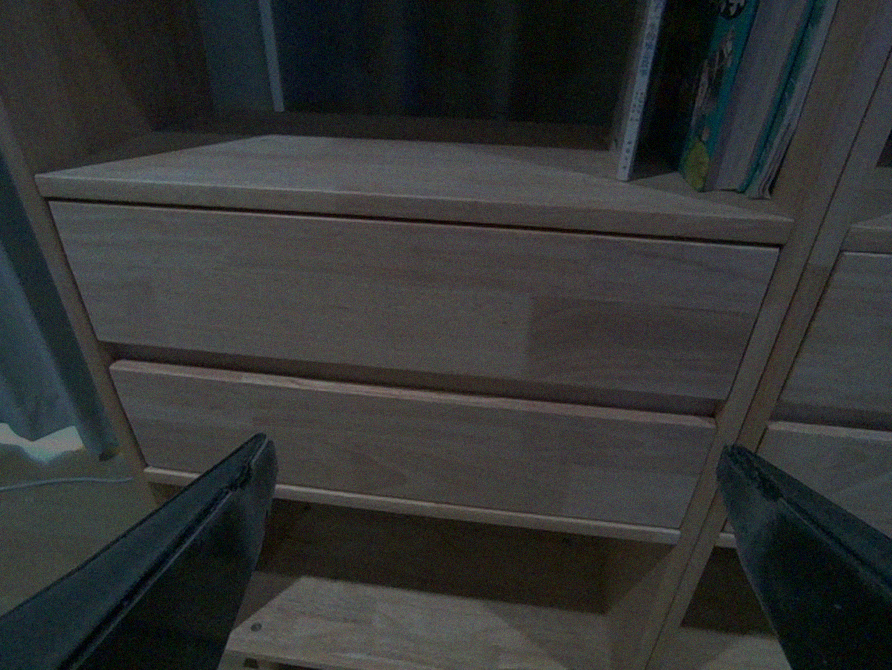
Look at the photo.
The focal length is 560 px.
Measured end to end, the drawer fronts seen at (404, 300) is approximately 21.3in.
